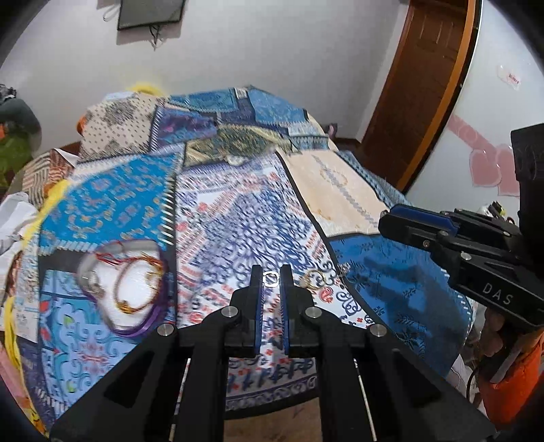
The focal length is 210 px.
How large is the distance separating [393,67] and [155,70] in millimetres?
2060

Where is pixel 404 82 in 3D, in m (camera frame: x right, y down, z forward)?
(1.219, -1.268, 1.327)

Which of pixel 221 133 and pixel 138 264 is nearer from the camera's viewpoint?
pixel 138 264

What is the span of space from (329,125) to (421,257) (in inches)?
63.37

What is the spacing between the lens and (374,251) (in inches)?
8.41

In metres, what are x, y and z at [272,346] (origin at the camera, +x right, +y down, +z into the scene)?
(0.000, 0.091, 0.129)

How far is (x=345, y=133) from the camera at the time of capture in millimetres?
2052

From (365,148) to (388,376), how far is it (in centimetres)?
235.3

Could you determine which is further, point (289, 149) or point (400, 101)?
point (400, 101)

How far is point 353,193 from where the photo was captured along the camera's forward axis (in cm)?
33.0

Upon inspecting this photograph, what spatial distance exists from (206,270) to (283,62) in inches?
63.20

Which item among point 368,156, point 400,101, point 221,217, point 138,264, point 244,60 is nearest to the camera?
point 138,264

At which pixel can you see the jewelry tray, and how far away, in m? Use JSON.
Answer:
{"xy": [102, 271], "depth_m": 0.151}

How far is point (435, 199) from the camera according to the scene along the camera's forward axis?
0.947 metres

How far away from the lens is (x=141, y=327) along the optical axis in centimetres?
12.9

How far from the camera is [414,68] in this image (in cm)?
116.7

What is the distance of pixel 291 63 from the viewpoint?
4.120 ft

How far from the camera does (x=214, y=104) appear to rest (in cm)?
65.6

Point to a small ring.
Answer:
[270,278]
